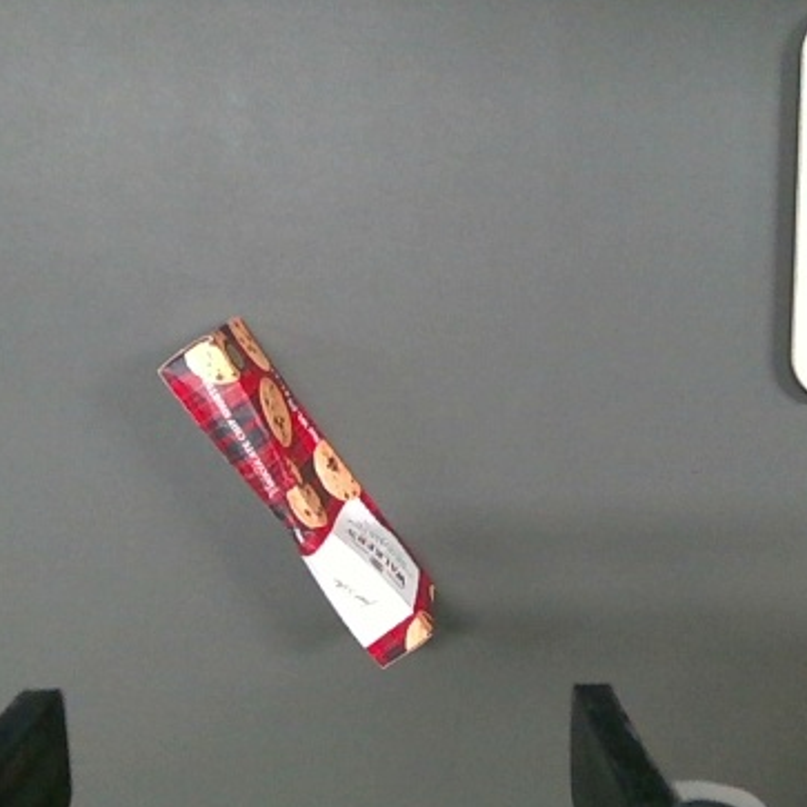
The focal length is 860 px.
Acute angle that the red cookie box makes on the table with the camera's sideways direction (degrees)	55 degrees
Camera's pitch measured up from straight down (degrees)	9 degrees
